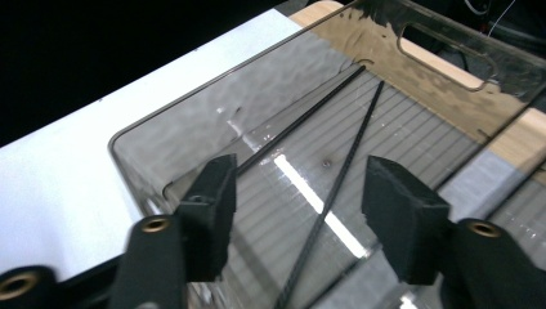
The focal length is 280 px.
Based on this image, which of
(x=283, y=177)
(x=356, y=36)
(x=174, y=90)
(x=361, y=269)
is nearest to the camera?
(x=361, y=269)

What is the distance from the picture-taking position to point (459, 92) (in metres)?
0.243

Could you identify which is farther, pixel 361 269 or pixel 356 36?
pixel 356 36

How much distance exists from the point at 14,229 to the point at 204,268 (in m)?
0.263

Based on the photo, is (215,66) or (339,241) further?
(215,66)

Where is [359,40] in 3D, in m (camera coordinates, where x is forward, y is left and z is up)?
(0.290, -0.091, 0.118)

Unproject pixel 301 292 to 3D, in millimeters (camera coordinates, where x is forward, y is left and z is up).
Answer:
(190, -20, -95)

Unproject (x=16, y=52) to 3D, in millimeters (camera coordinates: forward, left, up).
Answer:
(298, 274, 109)

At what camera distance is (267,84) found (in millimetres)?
245

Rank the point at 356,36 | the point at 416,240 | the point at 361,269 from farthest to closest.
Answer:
the point at 356,36
the point at 361,269
the point at 416,240

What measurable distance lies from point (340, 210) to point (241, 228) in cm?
7.9

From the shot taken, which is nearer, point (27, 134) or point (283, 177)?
point (283, 177)

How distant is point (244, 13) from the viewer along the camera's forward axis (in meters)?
0.401

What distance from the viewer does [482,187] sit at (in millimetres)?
217

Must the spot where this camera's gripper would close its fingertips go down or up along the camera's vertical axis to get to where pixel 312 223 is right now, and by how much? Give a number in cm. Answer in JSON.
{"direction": "down", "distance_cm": 4.6}

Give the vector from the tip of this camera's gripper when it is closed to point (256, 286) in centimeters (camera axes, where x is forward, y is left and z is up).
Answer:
(8.3, 2.0, -8.6)

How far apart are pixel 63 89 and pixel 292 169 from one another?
0.962ft

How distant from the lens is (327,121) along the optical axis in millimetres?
268

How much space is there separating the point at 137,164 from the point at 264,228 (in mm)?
107

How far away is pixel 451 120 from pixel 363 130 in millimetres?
80

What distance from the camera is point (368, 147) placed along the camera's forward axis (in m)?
0.248

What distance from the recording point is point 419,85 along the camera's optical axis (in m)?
0.270

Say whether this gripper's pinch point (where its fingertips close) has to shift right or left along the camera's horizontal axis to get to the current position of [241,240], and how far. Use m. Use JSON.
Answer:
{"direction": "left", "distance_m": 0.033}

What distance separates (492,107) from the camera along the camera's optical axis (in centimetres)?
22.5

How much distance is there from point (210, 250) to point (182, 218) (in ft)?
0.037

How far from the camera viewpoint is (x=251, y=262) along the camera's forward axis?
205 millimetres

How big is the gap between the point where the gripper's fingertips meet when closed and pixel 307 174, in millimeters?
129
